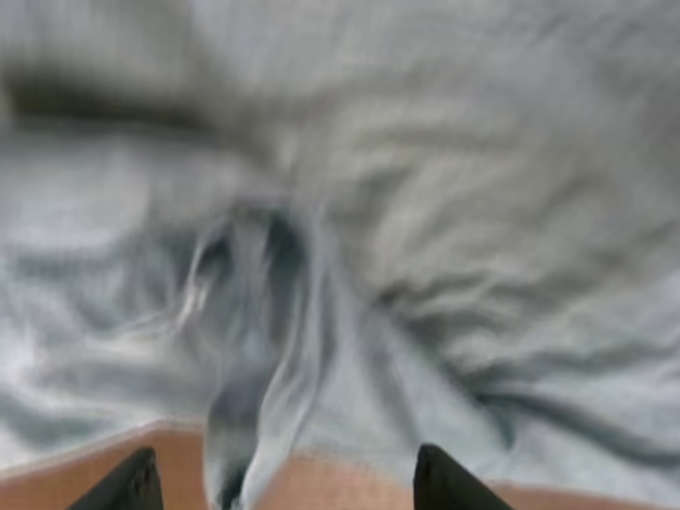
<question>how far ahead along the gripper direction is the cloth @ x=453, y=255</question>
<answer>8.2 centimeters</answer>
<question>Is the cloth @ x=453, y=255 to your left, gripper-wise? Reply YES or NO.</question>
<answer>NO</answer>
